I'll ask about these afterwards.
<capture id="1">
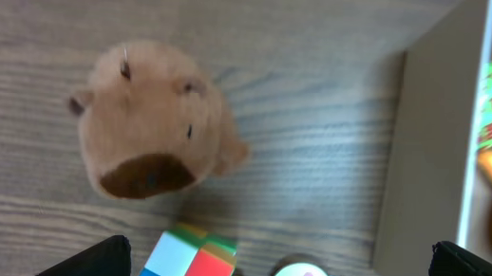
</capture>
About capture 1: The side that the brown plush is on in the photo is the left.
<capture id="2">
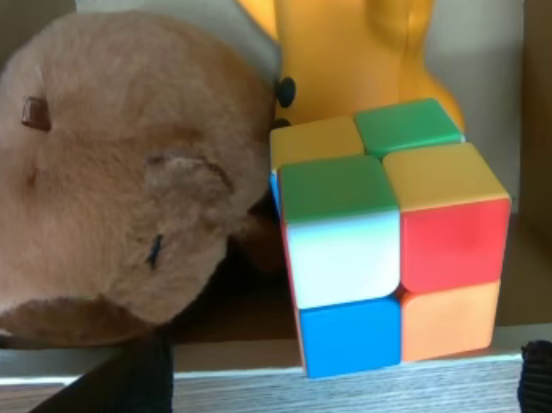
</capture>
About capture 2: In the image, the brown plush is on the left.
